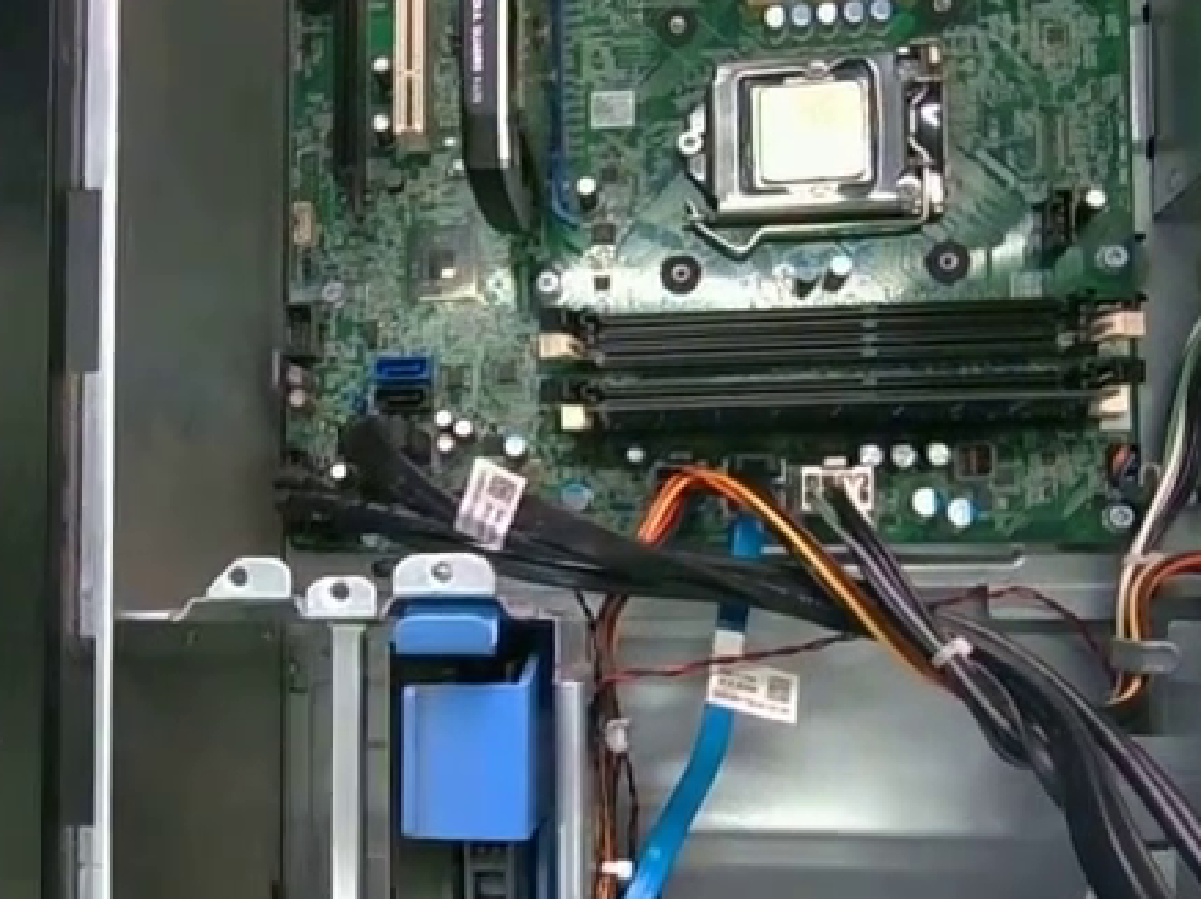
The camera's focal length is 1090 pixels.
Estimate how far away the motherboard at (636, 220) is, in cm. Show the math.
Actual size ~ 24.5 cm
Opposite edges: (289, 214), (1133, 230)
Size in the image = sqrt((1133 - 289)**2 + (230 - 214)**2) = 844 px
Depth = focal length * actual size / size in the image = 1090 * 24.5 / 844 = 31.6 cm
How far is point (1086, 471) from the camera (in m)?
0.302
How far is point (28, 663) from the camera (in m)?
0.179
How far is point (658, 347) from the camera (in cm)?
31.3
